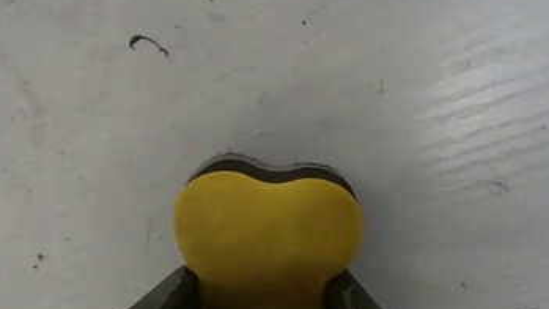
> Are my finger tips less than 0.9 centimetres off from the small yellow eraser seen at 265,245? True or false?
False
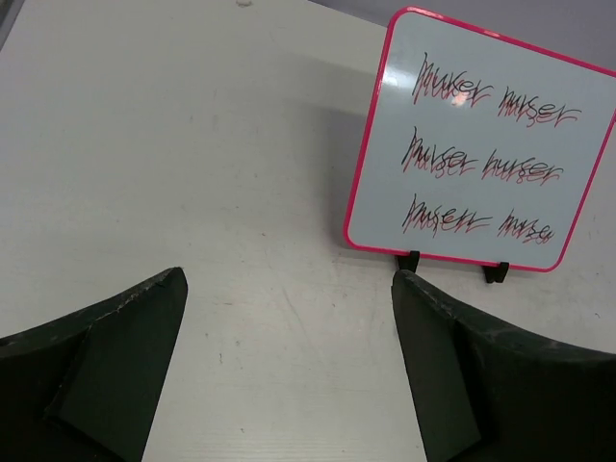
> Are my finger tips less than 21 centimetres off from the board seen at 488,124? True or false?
False
